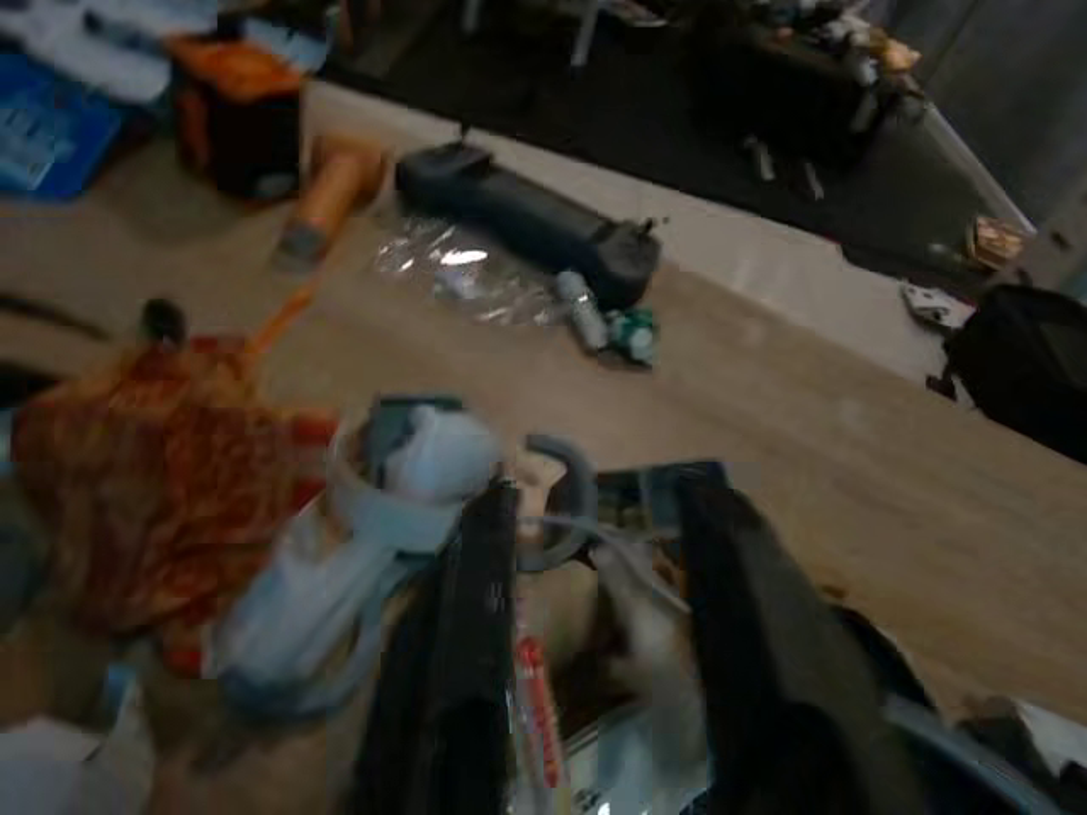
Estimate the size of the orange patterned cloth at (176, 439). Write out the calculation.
Real size ≈ 12.6 cm
Edges: (70, 596), (244, 341)
Size in the image = √((244 − 70)² + (596 − 341)²) = 309 px
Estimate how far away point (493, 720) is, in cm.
6.4
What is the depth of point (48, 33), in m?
0.469
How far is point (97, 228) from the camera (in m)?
0.423
